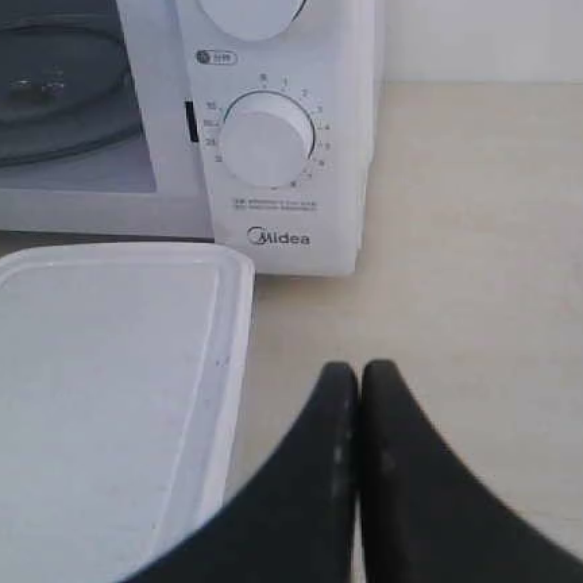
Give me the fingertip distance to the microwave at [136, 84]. Distance is 0.292 m.
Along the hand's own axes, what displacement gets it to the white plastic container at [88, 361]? The gripper should go 0.115 m left, 0.079 m down and 0.147 m forward.
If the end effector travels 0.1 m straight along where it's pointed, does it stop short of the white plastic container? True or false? true
